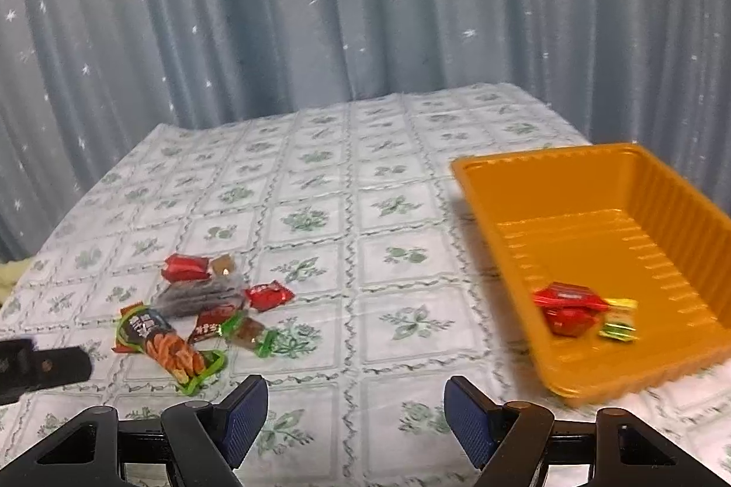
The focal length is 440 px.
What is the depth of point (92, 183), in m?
0.94
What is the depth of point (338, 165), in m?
0.57
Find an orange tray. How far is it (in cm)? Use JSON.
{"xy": [608, 219], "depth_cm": 38.8}
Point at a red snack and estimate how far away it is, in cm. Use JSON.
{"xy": [264, 295], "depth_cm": 36.6}
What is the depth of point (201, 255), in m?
0.46
